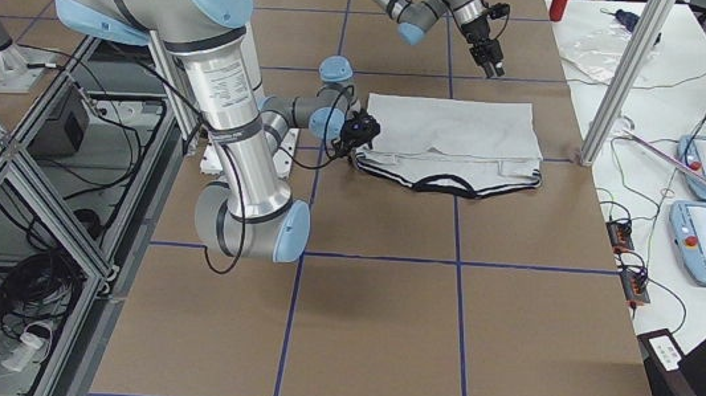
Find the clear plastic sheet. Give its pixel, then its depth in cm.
(599, 49), 197.1 cm
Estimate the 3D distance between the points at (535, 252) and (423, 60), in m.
0.895
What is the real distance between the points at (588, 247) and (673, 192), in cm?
49.2
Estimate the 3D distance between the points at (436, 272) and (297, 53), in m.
1.052
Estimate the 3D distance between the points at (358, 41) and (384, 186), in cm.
75.7
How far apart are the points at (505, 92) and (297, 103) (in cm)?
82.4
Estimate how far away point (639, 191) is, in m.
1.526
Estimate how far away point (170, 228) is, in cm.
129.9
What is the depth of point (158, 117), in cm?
266.7
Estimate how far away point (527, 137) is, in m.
1.485
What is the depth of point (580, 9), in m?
2.161
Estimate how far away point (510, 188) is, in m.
1.382
